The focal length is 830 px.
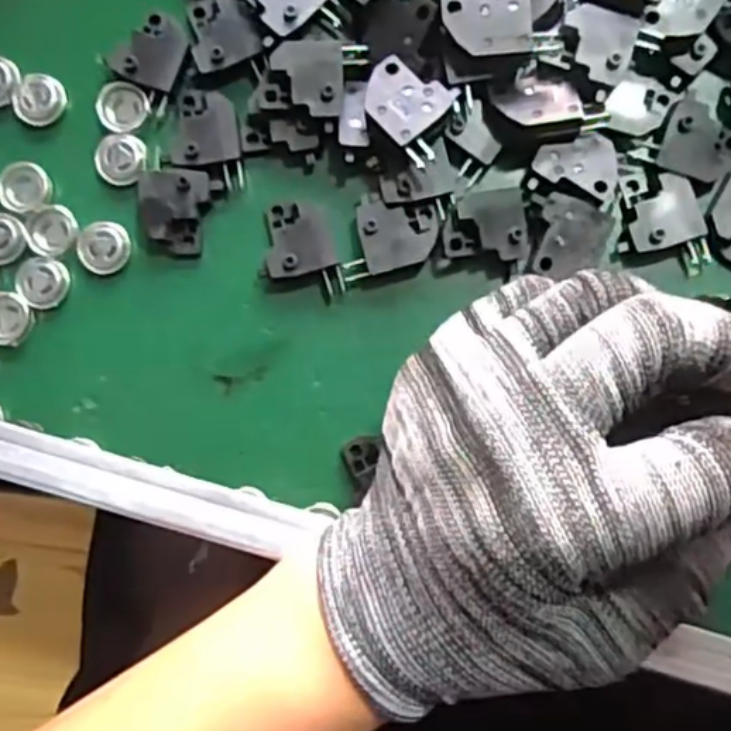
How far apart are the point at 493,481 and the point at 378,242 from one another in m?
0.121

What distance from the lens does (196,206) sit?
28.4 cm

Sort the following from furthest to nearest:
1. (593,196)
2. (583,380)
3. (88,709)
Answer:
(593,196), (88,709), (583,380)

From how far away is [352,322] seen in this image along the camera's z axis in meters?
0.288

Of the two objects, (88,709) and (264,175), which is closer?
(88,709)

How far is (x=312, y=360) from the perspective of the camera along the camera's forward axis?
289 mm

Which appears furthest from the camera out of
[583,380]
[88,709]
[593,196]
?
[593,196]

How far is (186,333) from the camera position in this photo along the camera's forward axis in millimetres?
288

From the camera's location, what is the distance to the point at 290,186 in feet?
0.951

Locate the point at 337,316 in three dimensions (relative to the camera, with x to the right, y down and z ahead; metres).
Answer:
(-0.010, -0.017, 0.288)

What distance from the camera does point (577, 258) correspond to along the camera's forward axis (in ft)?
0.906

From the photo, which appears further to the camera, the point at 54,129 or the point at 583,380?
the point at 54,129

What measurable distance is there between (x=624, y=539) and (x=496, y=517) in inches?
1.05

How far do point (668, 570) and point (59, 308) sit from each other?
0.214m

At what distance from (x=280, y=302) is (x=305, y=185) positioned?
42mm

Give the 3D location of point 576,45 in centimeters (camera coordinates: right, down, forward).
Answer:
(6.9, -10.4, 26.8)

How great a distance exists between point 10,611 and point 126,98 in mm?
354

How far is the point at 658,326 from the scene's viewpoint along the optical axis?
18.4cm

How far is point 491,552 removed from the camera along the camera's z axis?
18.0cm

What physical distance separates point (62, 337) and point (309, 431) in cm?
9.4

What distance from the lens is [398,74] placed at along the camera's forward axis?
27.1 cm

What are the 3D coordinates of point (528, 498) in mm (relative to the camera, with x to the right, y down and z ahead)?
(35, 29, 178)
